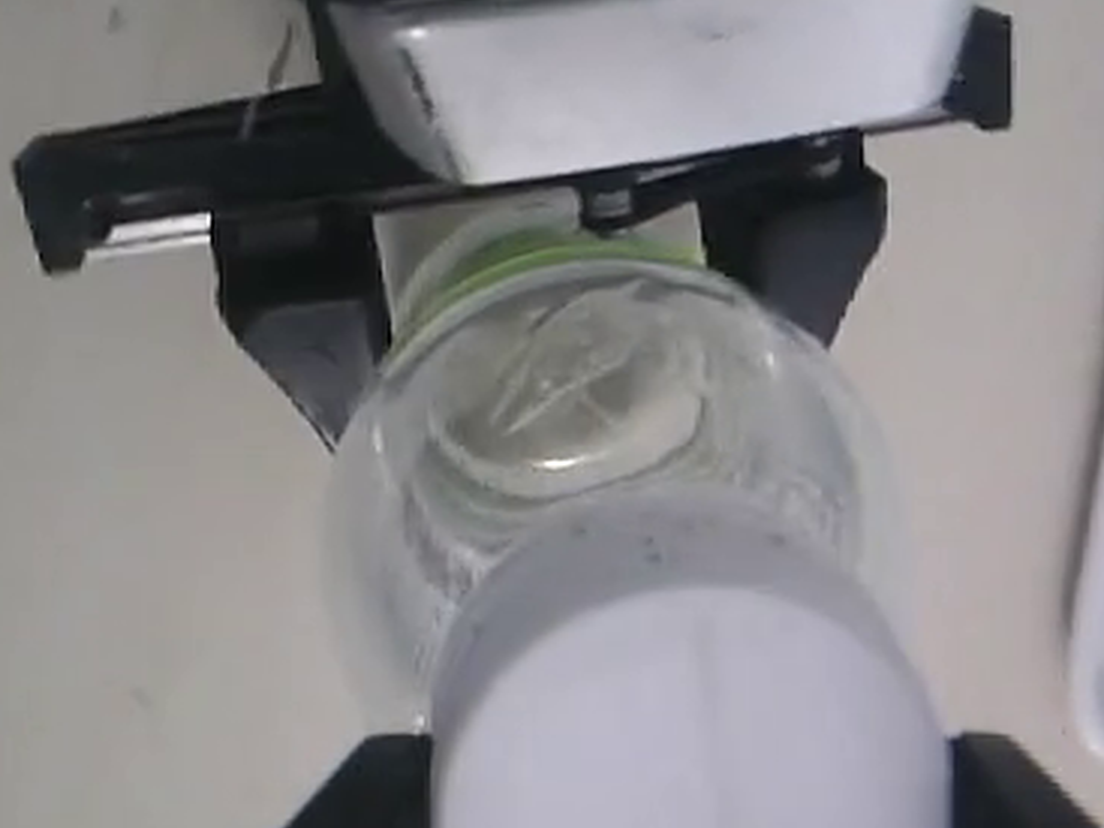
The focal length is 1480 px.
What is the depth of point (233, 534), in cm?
33.0
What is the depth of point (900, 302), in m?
0.37
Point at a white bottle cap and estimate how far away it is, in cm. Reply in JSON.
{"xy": [693, 751], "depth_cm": 10.2}
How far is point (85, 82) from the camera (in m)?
0.31
